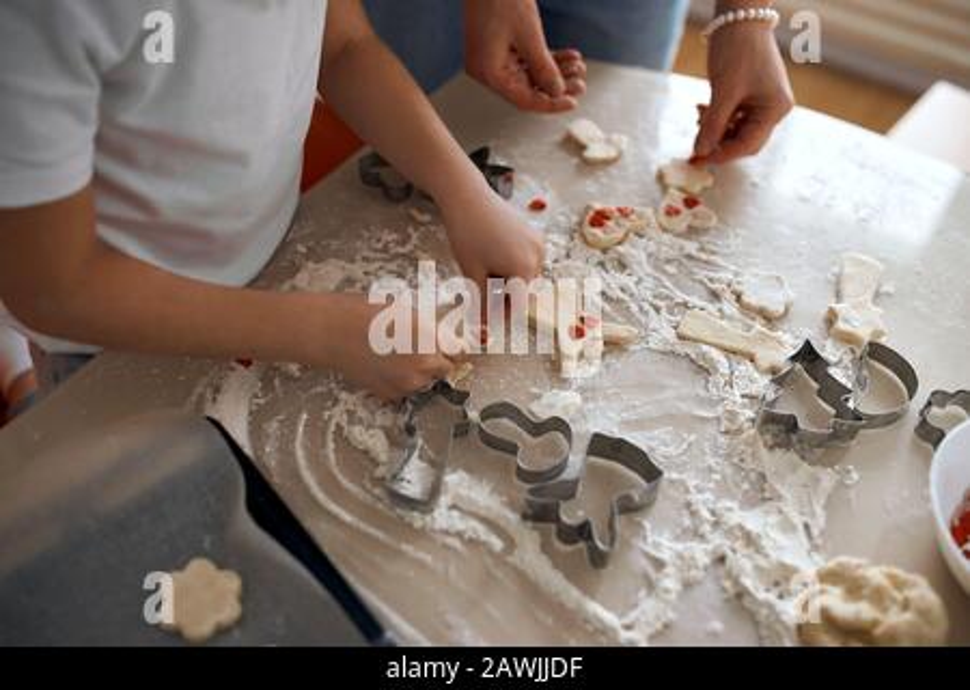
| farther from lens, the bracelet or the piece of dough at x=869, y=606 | the bracelet |
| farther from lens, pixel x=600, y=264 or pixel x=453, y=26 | pixel x=453, y=26 |
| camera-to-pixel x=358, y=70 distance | 44 inches |
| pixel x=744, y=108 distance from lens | 47 inches |
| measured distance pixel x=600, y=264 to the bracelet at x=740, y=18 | 10 inches |
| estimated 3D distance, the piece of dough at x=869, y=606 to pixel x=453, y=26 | 25 inches |
